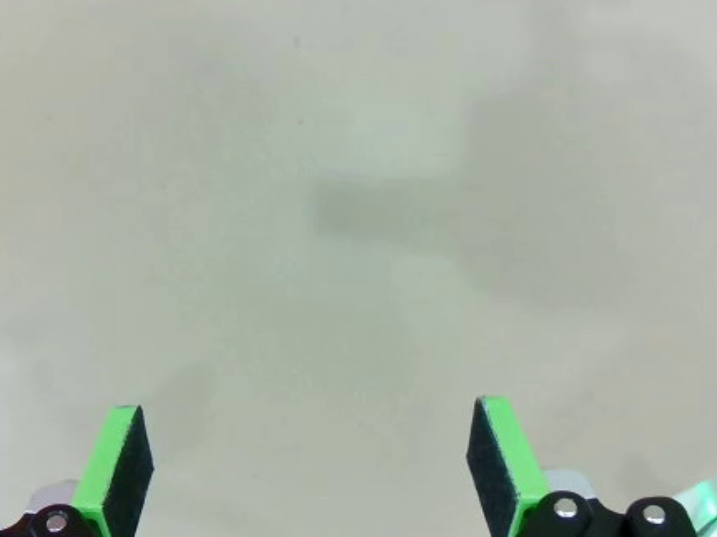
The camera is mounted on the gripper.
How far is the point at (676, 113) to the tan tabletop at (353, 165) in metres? Close to 0.167 m.
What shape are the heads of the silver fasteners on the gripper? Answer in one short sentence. The fastener heads are round.
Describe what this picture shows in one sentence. Two gripper fingers with green and black tips reach in from the bottom of the view over a plain, pale, empty surface with soft shadows on it.
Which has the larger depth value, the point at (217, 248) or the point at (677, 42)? Probably the point at (217, 248).
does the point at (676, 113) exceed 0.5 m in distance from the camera No
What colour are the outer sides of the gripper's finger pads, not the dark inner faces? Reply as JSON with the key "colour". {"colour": "green"}
